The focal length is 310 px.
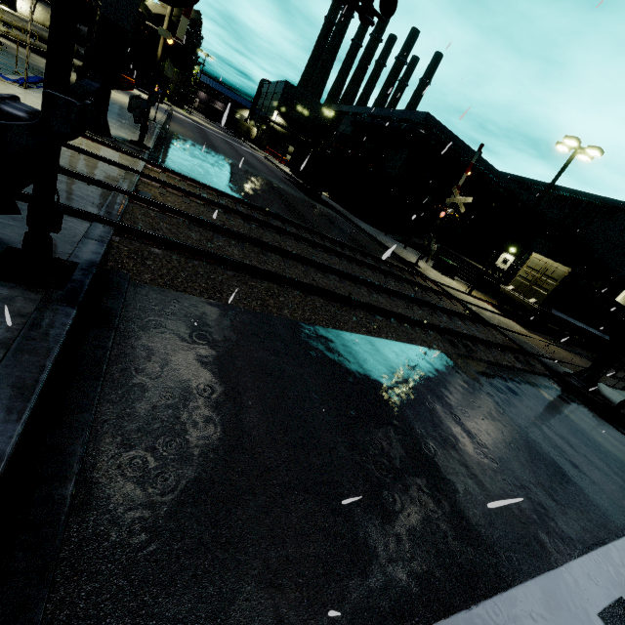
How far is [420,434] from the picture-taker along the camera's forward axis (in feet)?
16.1

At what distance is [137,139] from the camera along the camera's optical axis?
13414 mm

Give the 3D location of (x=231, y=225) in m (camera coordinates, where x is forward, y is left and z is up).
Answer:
(9.75, 2.51, 2.73)

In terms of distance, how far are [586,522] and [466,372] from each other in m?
3.81

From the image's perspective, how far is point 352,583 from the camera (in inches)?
103

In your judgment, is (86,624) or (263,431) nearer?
(86,624)

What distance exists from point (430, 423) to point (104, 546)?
4693 mm

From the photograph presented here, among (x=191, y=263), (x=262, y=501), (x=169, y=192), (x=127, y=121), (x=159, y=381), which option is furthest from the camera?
(x=127, y=121)

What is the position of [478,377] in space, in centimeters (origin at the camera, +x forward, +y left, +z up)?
(843, -447, -175)

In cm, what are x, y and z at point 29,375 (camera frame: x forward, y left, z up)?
(254, 230, -51)

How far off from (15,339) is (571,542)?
23.4ft

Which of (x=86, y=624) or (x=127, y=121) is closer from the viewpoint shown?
(x=86, y=624)

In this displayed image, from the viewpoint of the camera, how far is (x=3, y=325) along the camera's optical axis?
284 cm

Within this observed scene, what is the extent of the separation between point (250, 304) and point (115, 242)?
244 centimetres

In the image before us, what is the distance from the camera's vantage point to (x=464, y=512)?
391 cm

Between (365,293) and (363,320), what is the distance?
238 cm

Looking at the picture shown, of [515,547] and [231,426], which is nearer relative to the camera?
[231,426]

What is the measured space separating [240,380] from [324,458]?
4.66 feet

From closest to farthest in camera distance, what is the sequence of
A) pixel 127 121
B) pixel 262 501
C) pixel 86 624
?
pixel 86 624, pixel 262 501, pixel 127 121

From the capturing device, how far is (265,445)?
133 inches

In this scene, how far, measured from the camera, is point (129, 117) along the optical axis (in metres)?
17.8

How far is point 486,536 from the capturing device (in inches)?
147

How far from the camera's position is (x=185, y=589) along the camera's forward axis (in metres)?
2.10
